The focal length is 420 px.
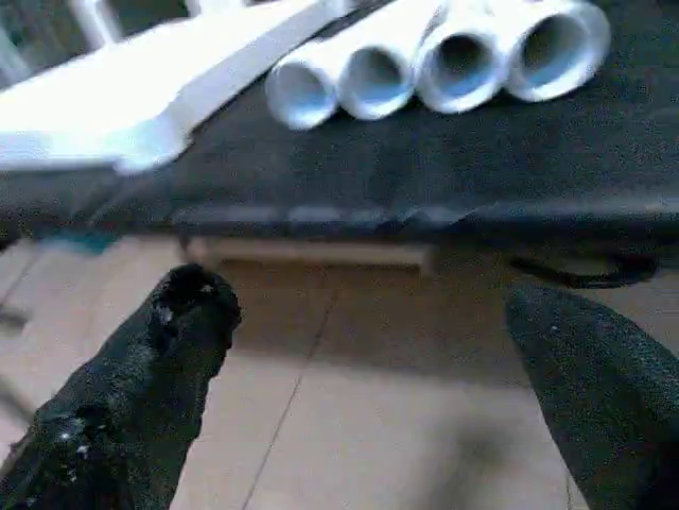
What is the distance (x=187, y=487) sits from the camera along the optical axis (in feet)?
3.247

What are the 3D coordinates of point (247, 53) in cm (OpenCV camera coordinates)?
(-9.8, -22.7, 47.8)

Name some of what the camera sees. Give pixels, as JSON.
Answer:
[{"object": "legs", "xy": [424, 65]}]

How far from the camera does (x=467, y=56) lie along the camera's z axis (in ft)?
1.049

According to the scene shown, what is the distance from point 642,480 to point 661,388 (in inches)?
0.57

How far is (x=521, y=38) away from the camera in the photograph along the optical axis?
28.4cm

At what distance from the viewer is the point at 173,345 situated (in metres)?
0.075

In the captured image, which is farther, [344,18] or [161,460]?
[344,18]

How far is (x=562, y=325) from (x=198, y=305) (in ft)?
0.234

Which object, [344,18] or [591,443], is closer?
[591,443]

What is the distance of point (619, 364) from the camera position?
66 mm

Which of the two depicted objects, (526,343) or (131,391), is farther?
(526,343)

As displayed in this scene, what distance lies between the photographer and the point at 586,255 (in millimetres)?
239

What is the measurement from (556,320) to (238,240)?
9.77 inches

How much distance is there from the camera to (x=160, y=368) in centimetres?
7.1

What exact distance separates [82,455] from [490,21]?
33.5 centimetres

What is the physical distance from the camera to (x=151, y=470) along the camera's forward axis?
6.6 cm

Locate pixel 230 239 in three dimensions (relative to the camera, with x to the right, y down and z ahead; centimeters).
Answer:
(-7.4, -1.1, 30.3)
